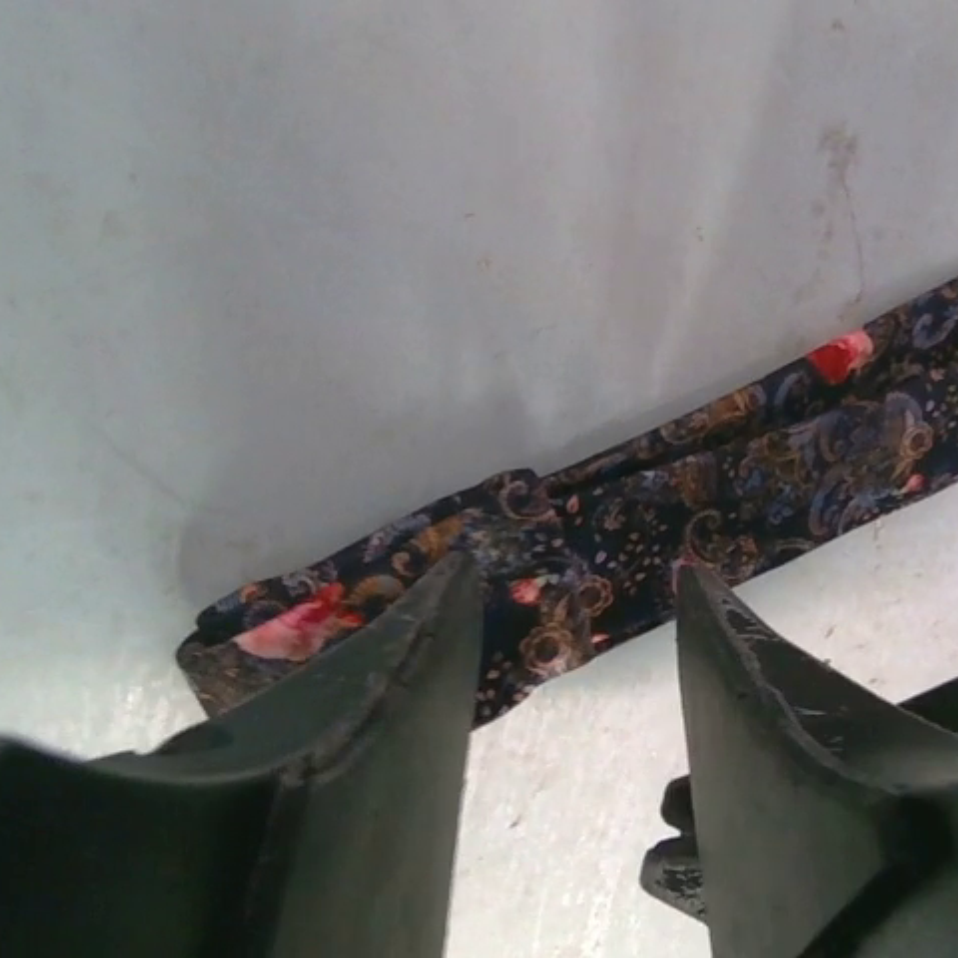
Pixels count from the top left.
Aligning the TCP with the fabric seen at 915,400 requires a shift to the right.
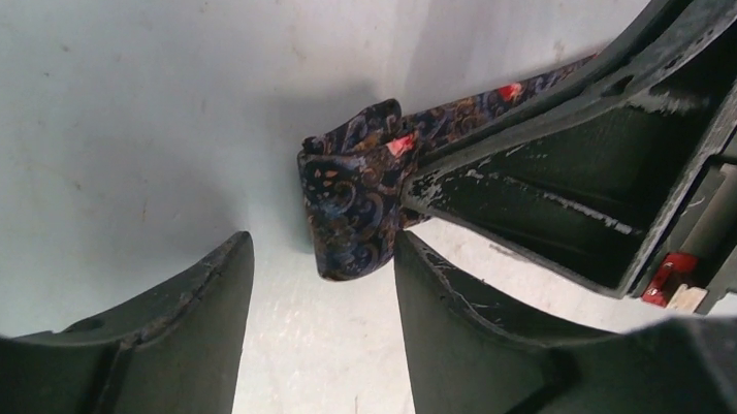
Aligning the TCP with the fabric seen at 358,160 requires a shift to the right.
